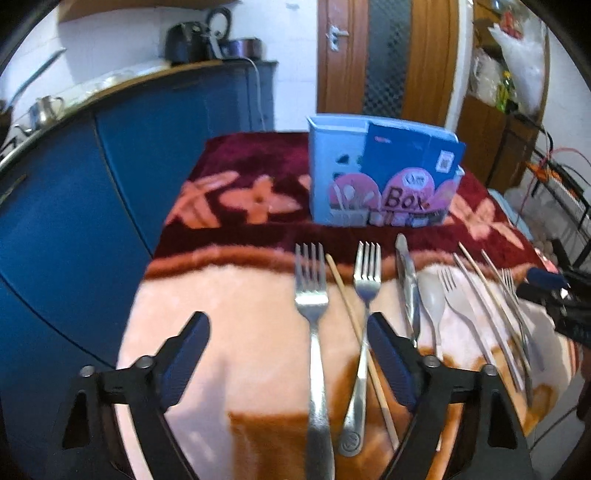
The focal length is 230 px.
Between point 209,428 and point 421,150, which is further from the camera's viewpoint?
point 421,150

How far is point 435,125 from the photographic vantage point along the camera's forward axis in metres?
1.081

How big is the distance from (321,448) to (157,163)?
2.417 ft

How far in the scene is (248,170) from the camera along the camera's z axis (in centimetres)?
33.5

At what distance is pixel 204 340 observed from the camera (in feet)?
0.319

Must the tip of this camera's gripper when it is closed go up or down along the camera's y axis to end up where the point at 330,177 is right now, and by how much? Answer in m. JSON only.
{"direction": "up", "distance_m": 0.108}

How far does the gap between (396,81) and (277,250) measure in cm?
143.4

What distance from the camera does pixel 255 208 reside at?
284 mm

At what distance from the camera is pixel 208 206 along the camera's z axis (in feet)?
0.931

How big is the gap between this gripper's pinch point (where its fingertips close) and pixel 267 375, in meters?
0.056

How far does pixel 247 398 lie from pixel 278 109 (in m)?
1.613

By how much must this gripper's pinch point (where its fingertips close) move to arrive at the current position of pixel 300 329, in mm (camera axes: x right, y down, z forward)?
(7, 24, 38)

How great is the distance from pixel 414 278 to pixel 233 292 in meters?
0.166

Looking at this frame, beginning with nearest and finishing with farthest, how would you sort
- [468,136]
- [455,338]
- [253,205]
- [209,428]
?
[209,428], [455,338], [253,205], [468,136]

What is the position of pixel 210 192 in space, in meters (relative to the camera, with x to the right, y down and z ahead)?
(-0.110, -0.083, 0.292)

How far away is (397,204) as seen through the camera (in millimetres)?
222

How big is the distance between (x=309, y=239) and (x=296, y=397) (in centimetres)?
14.9

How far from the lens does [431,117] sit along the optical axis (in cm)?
105.9

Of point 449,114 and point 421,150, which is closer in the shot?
point 421,150

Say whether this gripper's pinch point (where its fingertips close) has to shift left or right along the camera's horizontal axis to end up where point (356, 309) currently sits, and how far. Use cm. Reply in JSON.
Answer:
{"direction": "right", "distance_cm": 5.4}

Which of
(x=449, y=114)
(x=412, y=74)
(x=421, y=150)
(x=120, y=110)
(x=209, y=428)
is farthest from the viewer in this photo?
(x=449, y=114)

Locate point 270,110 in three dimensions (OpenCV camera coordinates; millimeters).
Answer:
(-133, -926, 1277)

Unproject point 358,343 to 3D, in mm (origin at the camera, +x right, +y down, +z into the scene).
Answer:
(51, 69, 159)

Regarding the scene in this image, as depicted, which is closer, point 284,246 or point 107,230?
point 284,246

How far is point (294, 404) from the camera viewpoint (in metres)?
0.130

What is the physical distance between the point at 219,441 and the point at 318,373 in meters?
0.086

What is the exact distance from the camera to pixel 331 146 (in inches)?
7.41
